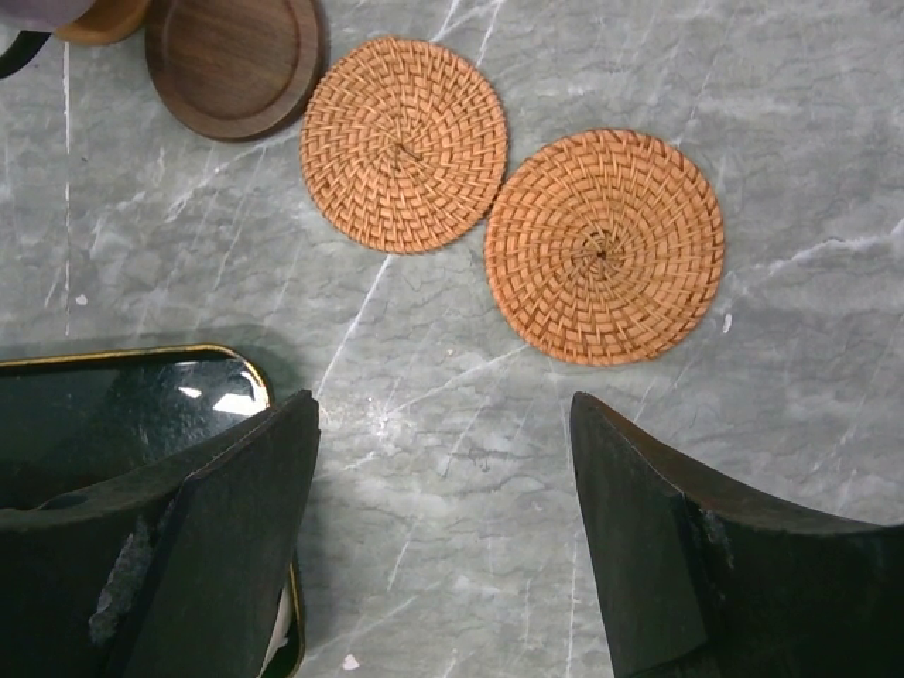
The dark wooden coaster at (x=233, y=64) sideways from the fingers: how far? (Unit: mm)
106mm left
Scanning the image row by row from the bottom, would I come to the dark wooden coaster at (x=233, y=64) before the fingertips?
no
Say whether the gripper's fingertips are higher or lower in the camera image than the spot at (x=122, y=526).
higher
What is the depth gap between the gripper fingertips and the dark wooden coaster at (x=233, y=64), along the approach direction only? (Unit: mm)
186mm
